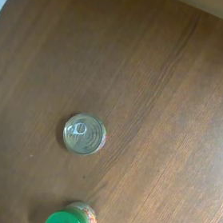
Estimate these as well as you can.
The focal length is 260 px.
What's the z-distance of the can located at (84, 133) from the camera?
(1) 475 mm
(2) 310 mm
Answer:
(1)
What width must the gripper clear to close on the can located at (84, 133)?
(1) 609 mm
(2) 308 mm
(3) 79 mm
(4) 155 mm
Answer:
(3)
